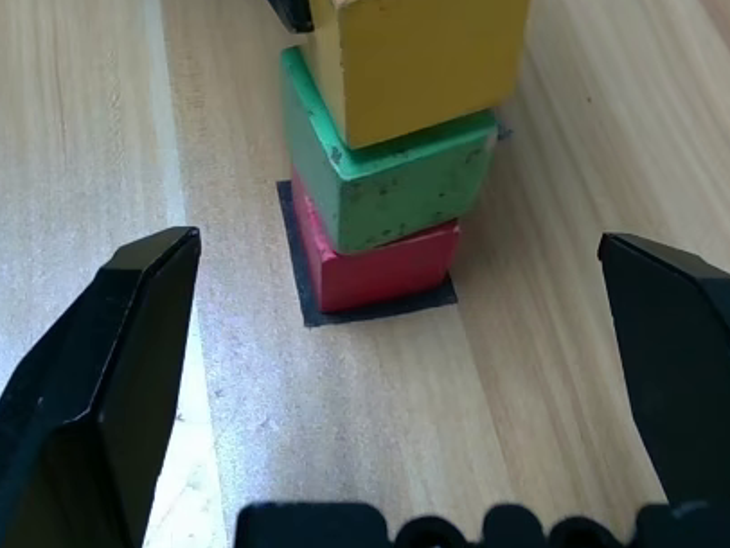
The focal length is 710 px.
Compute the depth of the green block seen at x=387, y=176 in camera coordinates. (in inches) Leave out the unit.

6.5

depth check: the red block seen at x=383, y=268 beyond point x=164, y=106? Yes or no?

no

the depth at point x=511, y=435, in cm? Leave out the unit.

21.4

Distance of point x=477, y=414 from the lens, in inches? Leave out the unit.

8.5

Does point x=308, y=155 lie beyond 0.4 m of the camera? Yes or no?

no

